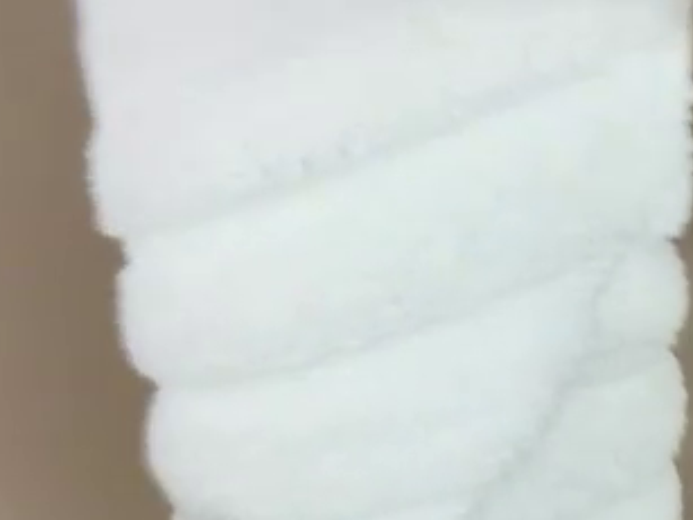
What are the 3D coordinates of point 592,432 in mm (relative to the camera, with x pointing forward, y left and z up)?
(94, -29, -21)

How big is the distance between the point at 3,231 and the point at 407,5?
0.332ft

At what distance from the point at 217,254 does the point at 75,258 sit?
7.7 centimetres

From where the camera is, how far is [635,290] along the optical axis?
0.305 feet

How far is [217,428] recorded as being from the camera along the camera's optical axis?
0.296 feet

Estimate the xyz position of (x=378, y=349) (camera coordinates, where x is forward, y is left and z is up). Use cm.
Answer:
(8.7, -0.3, -0.9)

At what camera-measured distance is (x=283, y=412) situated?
8.9cm

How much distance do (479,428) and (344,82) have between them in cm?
4.0

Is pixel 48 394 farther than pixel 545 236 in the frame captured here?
Yes

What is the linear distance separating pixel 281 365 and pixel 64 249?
8.1 centimetres

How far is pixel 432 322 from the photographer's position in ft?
0.28

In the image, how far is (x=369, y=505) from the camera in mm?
90

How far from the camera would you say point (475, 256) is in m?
0.09

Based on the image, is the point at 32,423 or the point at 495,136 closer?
the point at 495,136

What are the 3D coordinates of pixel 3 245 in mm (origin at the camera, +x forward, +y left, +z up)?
(150, 67, 4)

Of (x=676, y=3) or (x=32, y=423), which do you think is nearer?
(x=676, y=3)

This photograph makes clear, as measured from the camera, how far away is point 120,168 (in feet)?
0.29

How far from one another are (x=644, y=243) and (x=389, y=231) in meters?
0.03

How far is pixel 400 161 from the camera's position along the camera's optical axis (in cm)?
8.3

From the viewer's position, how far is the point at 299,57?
8.2 cm
